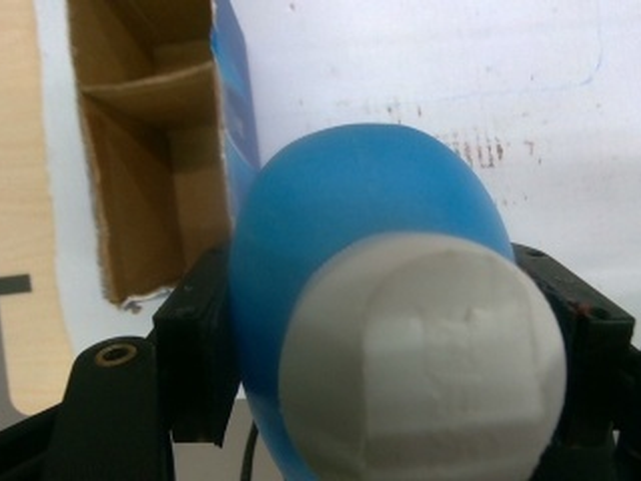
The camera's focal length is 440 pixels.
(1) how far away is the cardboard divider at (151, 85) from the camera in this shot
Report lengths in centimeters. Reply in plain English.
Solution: From where the picture was taken, the cardboard divider at (151, 85) is about 30 centimeters away.
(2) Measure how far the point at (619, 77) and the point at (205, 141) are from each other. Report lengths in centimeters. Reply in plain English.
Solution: The actual distance between the point at (619, 77) and the point at (205, 141) is close to 47 centimeters.
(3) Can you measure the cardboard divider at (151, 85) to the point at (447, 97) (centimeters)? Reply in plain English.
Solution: A straight line from the cardboard divider at (151, 85) to the point at (447, 97) would be 30 centimeters long.
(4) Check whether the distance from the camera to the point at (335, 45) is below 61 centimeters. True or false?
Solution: True
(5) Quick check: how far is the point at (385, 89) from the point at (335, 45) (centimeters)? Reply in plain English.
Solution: Measured in 3D, the distance from the point at (385, 89) to the point at (335, 45) is 7 centimeters.
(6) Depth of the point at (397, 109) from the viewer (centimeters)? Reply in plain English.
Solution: By my estimate, the point at (397, 109) is 46 centimeters from the camera.
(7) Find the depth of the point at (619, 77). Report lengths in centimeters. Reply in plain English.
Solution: The photo places the point at (619, 77) at a depth of 48 centimeters.
